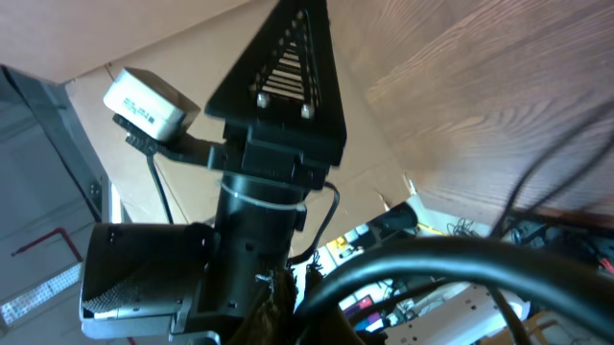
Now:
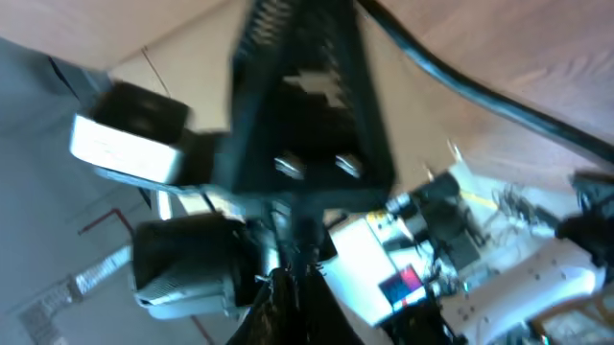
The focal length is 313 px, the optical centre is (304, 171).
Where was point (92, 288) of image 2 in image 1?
[21, 318]
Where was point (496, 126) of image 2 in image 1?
[444, 163]
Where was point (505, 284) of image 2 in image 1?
[444, 314]
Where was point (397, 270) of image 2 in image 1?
[357, 301]
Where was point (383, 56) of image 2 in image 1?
[346, 91]
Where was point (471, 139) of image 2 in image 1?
[424, 174]
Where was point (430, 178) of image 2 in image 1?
[386, 210]
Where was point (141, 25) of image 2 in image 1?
[107, 42]
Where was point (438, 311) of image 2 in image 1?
[383, 340]
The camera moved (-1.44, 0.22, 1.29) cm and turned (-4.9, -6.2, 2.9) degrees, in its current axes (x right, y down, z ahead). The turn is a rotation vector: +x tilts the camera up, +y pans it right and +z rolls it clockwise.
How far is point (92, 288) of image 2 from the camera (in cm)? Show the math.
Match in image 1: (21, 318)
Lens distortion: small
Corrected for the turn = (21, 318) rotated by (4.9, 6.2, -2.9) degrees = (92, 288)
Parallax in x = 92 - 92 = 0 px, too small to triangulate
Depth by eye ≈ 309.6 cm
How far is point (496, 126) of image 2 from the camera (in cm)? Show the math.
Match in image 1: (444, 163)
Lens distortion: small
Corrected for the turn = (444, 163) rotated by (4.9, 6.2, -2.9) degrees = (487, 126)
Parallax in x = 487 - 496 = -9 px, too small to triangulate
Depth by eye ≈ 68.8 cm
